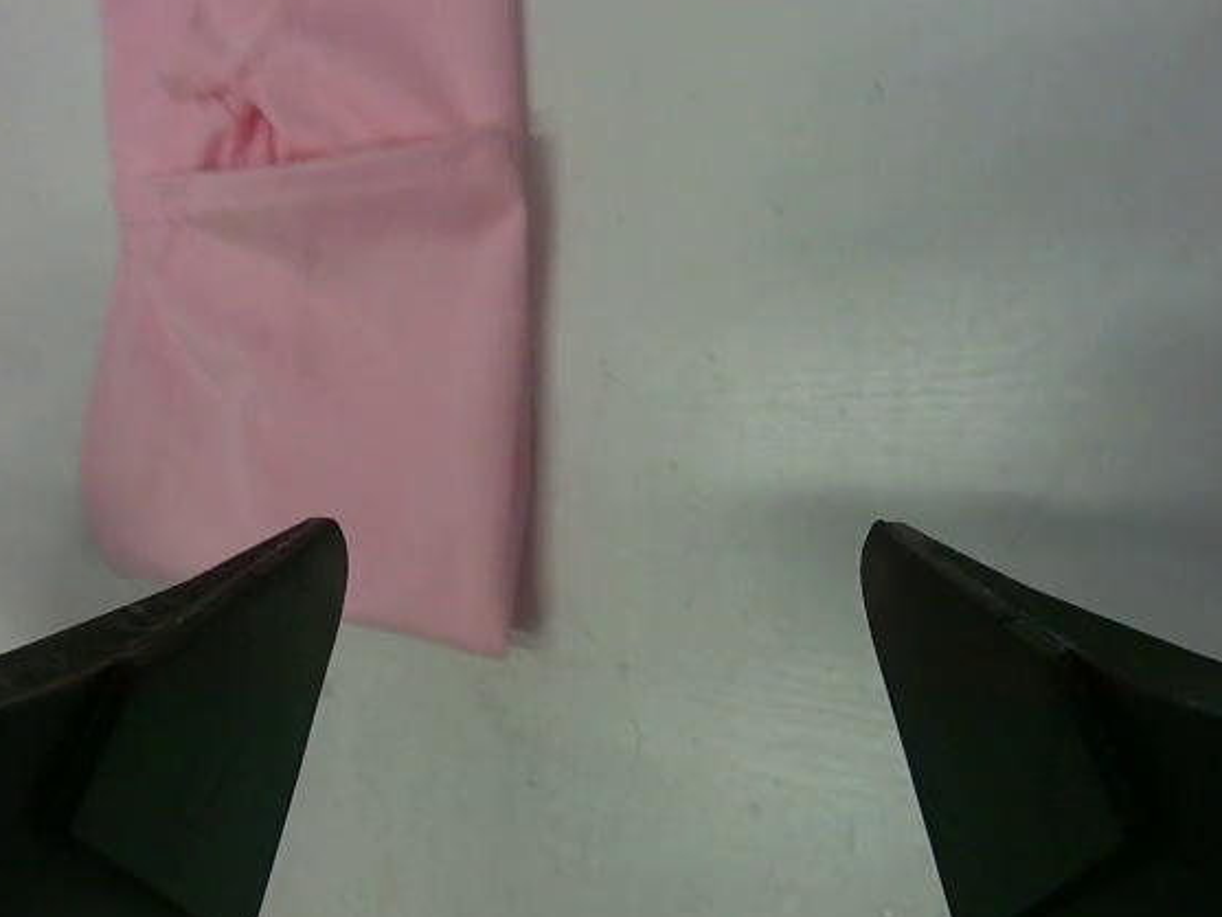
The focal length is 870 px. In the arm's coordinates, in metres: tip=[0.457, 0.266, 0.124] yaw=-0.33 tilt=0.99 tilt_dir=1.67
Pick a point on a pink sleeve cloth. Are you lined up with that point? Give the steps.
Pink sleeve cloth: at (317, 354)
Going straight down, the gripper lands at: (799, 486)
Error right in the image ≈ -0.195 m
Error up in the image ≈ 0.043 m
Image right, in the arm's axes = (cos(yaw), sin(yaw)) = (cos(-0.33), sin(-0.33)) = (0.946, -0.324)
Image up, in the arm's axes = (-sin(yaw), cos(yaw)) = (0.324, 0.946)
Move = error right · image right + error up · image up = -0.195 · (0.946, -0.324) + 0.043 · (0.324, 0.946) = (-0.171, 0.104) m
New position = tip + move = (0.457, 0.266) + (-0.171, 0.104) = (0.286, 0.370) m
Distance to move = √((-0.171)² + 0.104²) = 0.200 m
Lined up (within 0.02 m)? 0.200 ≥ 0.02, so no
